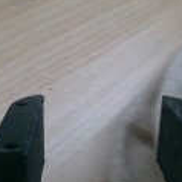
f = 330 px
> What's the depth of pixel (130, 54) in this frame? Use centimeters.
That's 18.9 centimeters.
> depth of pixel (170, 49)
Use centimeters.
Depth: 19.4 centimeters.
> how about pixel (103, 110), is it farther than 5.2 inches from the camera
yes
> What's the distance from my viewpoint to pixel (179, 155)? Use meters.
0.090 meters, roughly.
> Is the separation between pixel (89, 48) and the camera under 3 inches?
no
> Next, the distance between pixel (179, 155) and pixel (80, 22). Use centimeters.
I'd say 12.9 centimeters.
